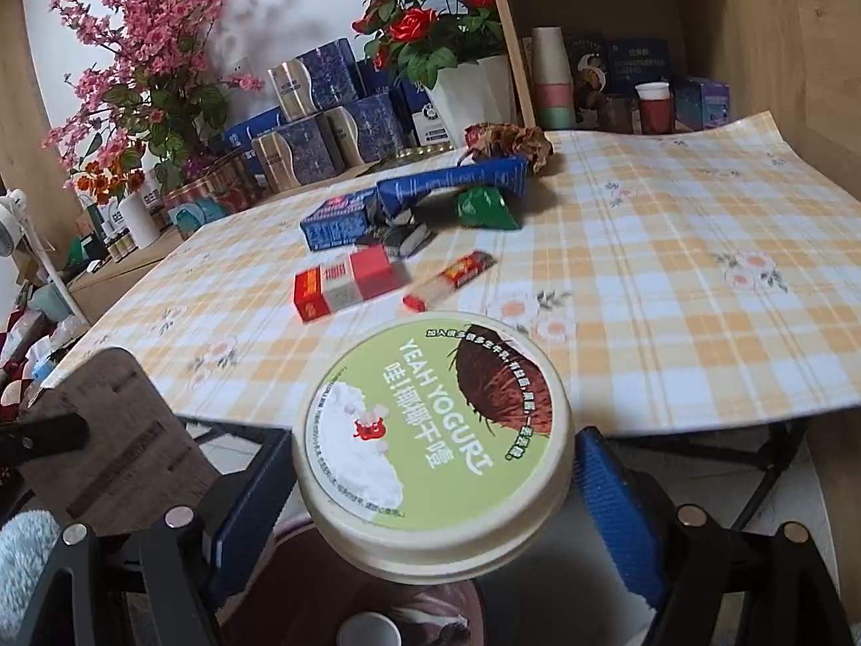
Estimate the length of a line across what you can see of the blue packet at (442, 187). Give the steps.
Real size ≈ 14.7 cm
Edge pixels: (378, 197), (526, 175)
Size in pixels = √((526 - 378)² + (197 - 175)²) = 150 px
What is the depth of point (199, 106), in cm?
97.4
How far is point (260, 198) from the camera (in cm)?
101.9
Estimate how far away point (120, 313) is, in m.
0.55
